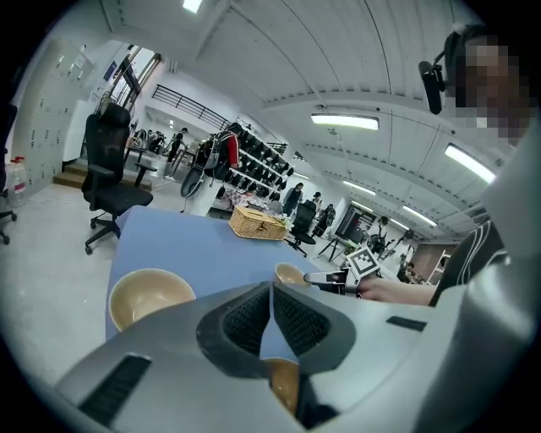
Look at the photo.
Operator: The surface at (368, 171) — depth?
1. 3.04 m
2. 1.11 m
3. 1.83 m
4. 5.04 m
Robot: 1.
Operator: What's the depth to the basket at pixel (259, 222)?
1. 0.30 m
2. 0.55 m
Robot: 2.
Operator: Tell me how far into the scene the surface at (259, 145) sits, measured from the camera.
1. 5.22 m
2. 2.54 m
3. 10.73 m
Robot: 2.
Operator: From the camera, how far is the surface at (227, 230)?
1. 1.02 m
2. 0.53 m
Robot: 2.
Operator: In this picture, how far from the camera is the surface at (379, 187)?
1. 3.44 m
2. 2.18 m
Robot: 1.
